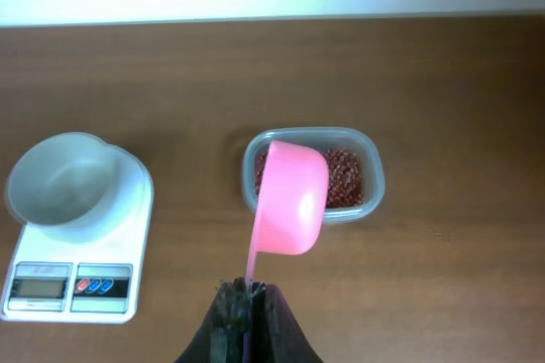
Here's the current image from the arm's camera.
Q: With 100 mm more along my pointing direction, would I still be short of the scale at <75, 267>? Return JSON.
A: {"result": true}
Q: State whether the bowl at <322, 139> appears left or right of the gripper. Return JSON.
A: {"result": "right"}
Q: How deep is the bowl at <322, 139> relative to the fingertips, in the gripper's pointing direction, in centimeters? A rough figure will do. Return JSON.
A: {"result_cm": 33}
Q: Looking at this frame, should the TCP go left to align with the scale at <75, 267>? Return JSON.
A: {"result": true}
